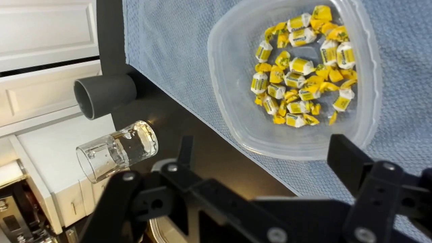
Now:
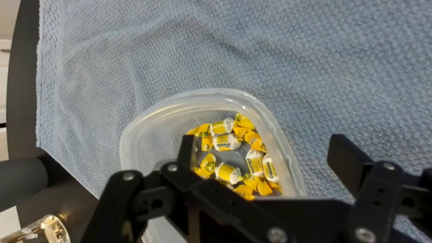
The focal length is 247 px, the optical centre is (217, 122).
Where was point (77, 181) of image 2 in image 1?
[161, 90]
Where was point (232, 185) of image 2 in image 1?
[304, 76]
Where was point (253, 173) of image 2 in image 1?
[326, 63]
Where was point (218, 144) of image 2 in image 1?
[294, 39]
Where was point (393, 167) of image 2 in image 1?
on the gripper
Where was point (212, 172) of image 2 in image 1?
[286, 67]
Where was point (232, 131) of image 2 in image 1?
[309, 25]
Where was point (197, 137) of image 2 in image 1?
[273, 36]
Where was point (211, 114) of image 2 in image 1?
[288, 12]
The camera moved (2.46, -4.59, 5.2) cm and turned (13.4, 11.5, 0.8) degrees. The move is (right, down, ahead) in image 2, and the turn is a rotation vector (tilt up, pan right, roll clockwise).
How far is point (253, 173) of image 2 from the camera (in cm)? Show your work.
In image 1: (326, 63)
Lens distortion: small
Corrected for the turn = (326, 63) rotated by (-13.4, -11.5, -0.8) degrees = (268, 123)
Disparity in y = 123 - 173 = -50 px
Pixels from centre = 123 - 122 = 1 px
Depth = (focal length * move down - pixels from centre * move ahead) / disparity = (247 * (-4.59) - 1 * 5.2) / (-50) = (-1133.73 - 5.2) / (-50) = -1138.93 / (-50) = 22.8 cm
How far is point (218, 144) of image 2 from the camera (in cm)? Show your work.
In image 1: (294, 39)
Lens distortion: small
Corrected for the turn = (294, 39) rotated by (-13.4, -11.5, -0.8) degrees = (239, 101)
Disparity in y = 101 - 144 = -43 px
Pixels from centre = 101 - 122 = -21 px
Depth = (focal length * move down - pixels from centre * move ahead) / disparity = (247 * (-4.59) - (-21) * 5.2) / (-43) = (-1133.73 - (-109.2)) / (-43) = -1024.53 / (-43) = 23.8 cm
